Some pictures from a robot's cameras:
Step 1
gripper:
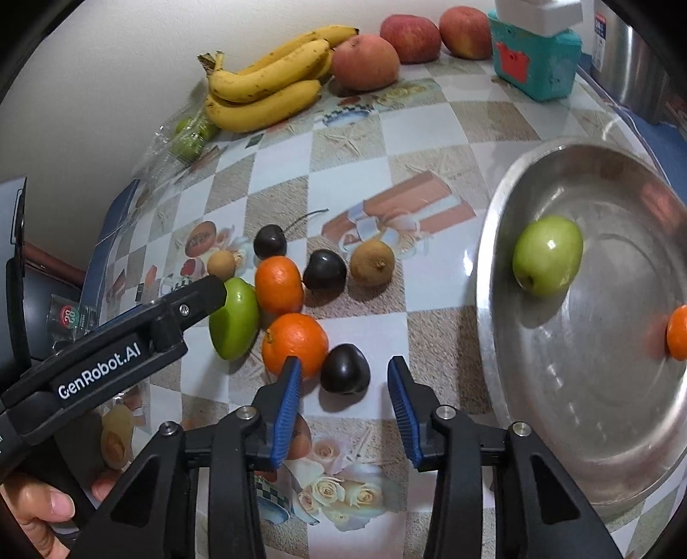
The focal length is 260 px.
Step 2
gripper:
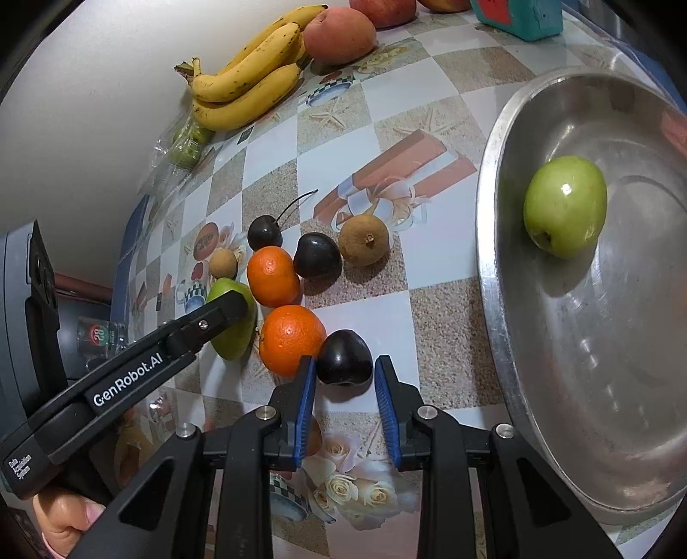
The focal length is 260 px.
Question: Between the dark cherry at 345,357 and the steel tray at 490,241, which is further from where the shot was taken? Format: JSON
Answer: {"value": "dark cherry"}

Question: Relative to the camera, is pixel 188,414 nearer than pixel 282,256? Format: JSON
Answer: {"value": false}

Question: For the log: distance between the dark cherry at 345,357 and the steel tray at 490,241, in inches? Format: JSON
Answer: {"value_in": 3.1}

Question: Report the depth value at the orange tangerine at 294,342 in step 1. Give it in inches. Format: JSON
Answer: {"value_in": 5.3}

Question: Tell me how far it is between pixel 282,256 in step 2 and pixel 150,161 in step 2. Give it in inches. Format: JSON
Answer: {"value_in": 18.7}

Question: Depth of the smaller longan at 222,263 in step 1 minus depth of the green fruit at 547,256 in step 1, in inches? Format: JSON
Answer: {"value_in": 3.9}

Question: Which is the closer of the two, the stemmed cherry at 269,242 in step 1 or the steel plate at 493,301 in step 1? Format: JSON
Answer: {"value": "steel plate"}

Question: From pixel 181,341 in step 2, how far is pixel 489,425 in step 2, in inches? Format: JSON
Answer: {"value_in": 5.5}

